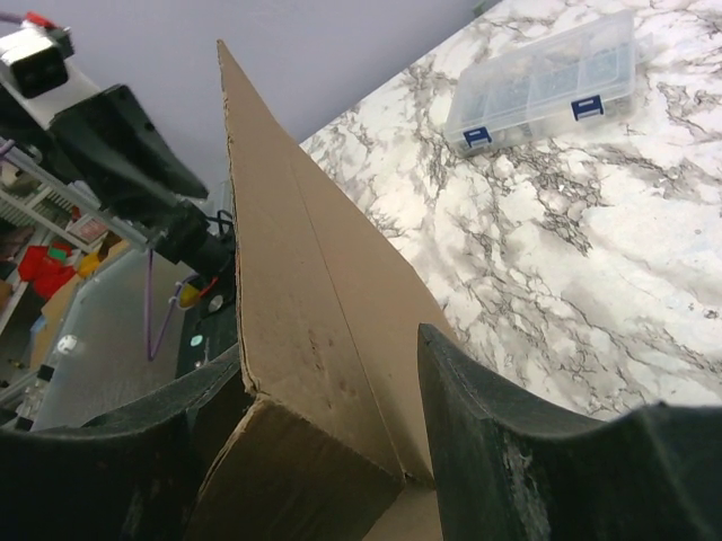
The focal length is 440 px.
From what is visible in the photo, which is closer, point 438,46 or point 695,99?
point 695,99

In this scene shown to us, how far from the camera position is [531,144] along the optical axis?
504 mm

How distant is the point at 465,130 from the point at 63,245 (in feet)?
8.777

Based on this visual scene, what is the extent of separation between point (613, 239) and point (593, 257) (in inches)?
0.91

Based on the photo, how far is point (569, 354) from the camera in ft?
1.138

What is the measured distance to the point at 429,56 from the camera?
766 mm

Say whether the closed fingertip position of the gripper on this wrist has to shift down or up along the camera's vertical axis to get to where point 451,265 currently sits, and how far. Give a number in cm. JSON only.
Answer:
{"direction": "up", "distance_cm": 2.8}

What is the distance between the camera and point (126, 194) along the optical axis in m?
0.376

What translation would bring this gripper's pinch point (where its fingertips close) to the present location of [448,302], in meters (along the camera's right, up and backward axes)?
(0.089, -0.009, -0.293)

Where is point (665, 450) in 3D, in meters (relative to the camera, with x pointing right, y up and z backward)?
(0.021, -0.012, -0.031)

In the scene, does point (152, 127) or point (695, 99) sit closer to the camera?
point (152, 127)

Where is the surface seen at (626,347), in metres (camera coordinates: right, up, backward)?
(0.195, -0.055, -0.327)

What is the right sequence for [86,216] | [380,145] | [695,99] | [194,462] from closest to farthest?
1. [194,462]
2. [695,99]
3. [380,145]
4. [86,216]

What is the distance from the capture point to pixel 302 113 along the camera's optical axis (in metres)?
0.874

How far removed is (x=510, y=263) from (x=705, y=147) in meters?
0.193

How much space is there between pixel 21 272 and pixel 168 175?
7.879ft

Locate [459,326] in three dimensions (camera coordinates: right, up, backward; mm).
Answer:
(90, -50, -419)

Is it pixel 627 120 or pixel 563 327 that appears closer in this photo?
pixel 563 327

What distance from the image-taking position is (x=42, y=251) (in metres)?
2.272

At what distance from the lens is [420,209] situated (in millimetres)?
547

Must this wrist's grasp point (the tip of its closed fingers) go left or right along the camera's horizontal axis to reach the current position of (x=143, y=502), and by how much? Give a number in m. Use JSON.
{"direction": "left", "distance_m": 0.024}

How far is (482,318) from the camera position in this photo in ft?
1.345

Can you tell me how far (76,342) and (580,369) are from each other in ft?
3.129

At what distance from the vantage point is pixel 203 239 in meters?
0.674

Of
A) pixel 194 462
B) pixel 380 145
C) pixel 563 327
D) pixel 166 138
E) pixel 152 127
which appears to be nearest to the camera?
pixel 194 462

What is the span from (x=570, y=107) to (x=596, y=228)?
13.9 cm

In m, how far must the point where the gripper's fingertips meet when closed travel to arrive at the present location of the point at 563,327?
0.274
